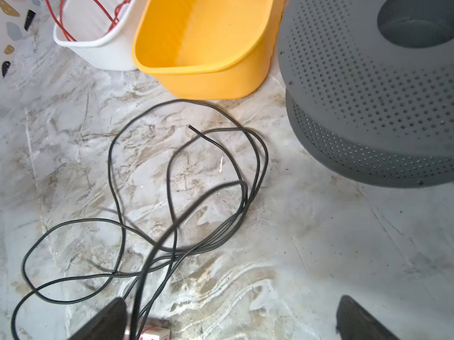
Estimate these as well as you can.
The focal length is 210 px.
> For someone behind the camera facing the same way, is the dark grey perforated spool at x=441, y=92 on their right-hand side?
yes
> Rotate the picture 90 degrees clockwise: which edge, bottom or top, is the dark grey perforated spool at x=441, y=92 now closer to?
bottom
